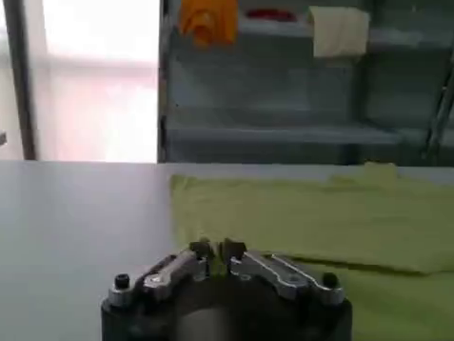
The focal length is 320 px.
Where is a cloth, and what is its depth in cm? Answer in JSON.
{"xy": [341, 22], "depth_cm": 102.9}
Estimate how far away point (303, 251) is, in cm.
32.5
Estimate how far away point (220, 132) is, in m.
1.098
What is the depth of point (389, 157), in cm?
138.7
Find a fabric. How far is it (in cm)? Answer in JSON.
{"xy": [209, 10], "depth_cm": 95.9}
